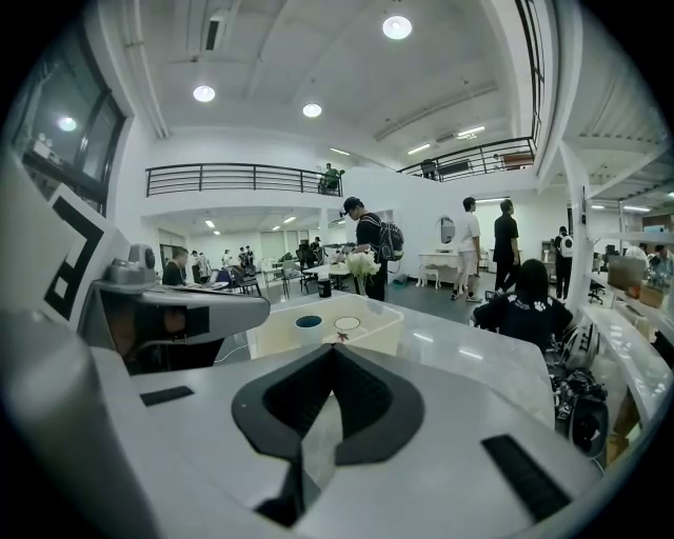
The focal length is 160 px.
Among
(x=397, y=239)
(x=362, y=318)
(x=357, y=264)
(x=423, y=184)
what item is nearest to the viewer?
(x=362, y=318)

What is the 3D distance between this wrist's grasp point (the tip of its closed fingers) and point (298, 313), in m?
0.42

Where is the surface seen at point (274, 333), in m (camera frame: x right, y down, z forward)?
(-0.197, 0.206, 0.459)

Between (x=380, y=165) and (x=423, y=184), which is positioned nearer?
(x=423, y=184)

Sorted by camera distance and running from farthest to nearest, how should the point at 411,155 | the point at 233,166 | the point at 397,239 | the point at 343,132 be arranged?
the point at 411,155, the point at 343,132, the point at 233,166, the point at 397,239

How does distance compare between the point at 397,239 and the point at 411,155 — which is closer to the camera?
the point at 397,239

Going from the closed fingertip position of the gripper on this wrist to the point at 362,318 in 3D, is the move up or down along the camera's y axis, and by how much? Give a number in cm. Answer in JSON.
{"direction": "down", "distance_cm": 12.5}

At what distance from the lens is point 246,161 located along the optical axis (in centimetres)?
384.1

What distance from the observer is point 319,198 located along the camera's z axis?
196.29 inches

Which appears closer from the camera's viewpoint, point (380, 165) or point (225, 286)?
point (225, 286)

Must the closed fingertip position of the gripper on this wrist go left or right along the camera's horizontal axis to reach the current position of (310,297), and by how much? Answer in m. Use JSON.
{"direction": "left", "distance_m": 0.172}

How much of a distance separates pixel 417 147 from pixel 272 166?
6.43 meters

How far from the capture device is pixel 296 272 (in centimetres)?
343.3

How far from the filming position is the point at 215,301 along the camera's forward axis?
96mm

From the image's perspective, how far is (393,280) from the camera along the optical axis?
12.100ft

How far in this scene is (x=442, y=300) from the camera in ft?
7.97

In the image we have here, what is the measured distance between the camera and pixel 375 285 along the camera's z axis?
6.062 feet

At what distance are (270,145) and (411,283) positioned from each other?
5.81 meters

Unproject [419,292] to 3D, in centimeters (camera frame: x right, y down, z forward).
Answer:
(164.7, 49.5, 295.8)

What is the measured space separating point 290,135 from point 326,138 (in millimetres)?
1395

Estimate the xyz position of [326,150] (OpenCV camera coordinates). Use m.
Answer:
(-0.394, -4.511, 5.291)

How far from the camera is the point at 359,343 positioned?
30.7 cm

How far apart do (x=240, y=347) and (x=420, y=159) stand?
360.11 inches

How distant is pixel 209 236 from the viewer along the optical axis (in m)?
5.55

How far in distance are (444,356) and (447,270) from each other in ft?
10.36

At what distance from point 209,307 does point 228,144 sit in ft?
19.24

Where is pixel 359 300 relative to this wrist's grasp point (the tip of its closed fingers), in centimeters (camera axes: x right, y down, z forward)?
(8.5, 6.3, 44.2)
